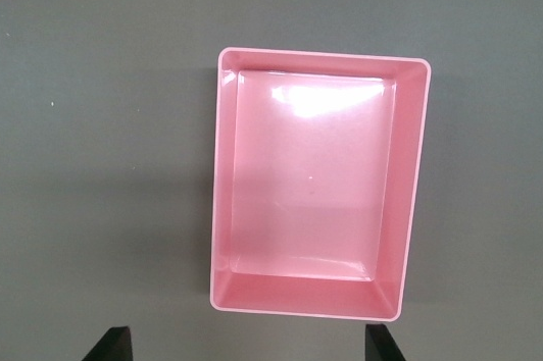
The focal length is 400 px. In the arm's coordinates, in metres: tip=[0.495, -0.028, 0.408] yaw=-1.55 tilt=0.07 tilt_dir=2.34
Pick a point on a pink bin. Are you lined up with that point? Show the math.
Pink bin: pixel (221, 176)
Spot straight below the gripper: (278, 183)
Error right in the picture ≈ -0.070 m
Error up in the picture ≈ 0.018 m
Picture right, in the arm's axes = (cos(yaw), sin(yaw)) = (cos(-1.55), sin(-1.55)) = (0.021, -1.000)
Picture up, in the arm's axes = (-sin(yaw), cos(yaw)) = (1.000, 0.021)
Move = error right · picture right + error up · picture up = -0.070 · (0.021, -1.000) + 0.018 · (1.000, 0.021) = (0.017, 0.070) m
New position = tip + move = (0.495, -0.028) + (0.017, 0.070) = (0.512, 0.042) m
Length of the move = √(0.017² + 0.070²) = 0.072 m
Lined up (within 0.02 m)? 0.072 ≥ 0.02, so no
